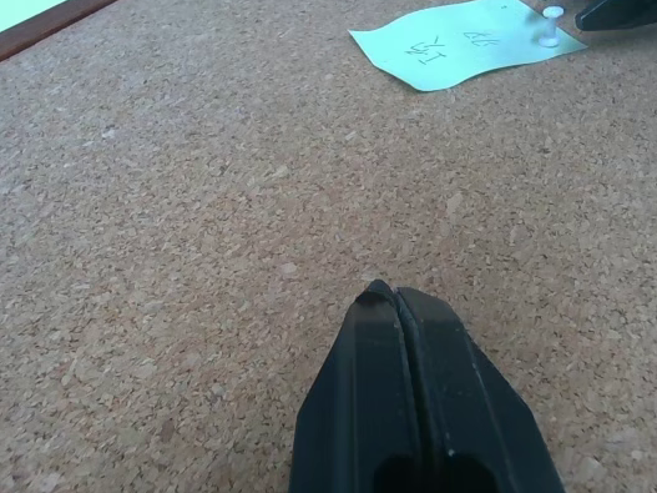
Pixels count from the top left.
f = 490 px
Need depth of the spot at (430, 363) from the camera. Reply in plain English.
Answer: Roughly 7.0cm.
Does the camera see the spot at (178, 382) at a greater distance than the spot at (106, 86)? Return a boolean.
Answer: false
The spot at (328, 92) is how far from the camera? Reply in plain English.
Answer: Estimated at 16.6cm.
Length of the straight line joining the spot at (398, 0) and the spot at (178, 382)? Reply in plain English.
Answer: 18.5cm
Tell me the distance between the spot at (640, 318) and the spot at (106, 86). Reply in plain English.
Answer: Approximately 18.1cm.
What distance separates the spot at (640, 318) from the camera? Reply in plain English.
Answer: Depth: 10.0cm.
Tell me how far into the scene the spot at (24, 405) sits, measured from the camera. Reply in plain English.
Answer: About 9.9cm.
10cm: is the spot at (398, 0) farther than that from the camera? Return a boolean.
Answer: true
